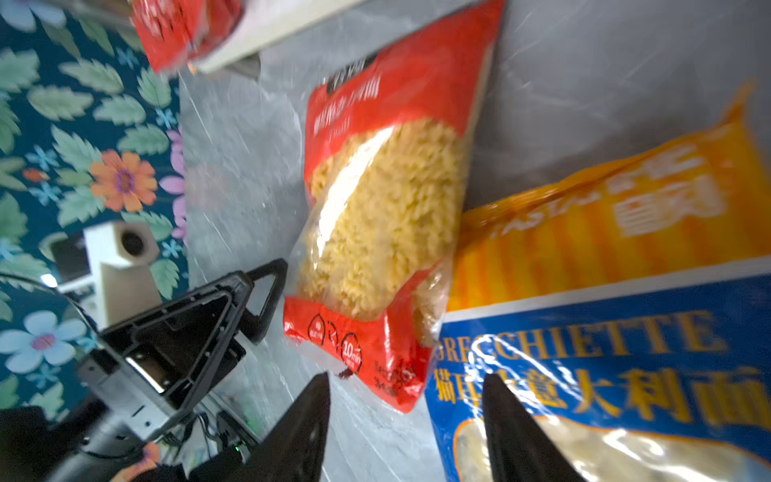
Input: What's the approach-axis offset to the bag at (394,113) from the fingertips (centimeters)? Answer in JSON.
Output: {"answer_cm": 9.5}
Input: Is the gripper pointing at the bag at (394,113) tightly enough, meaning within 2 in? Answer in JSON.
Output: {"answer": false}
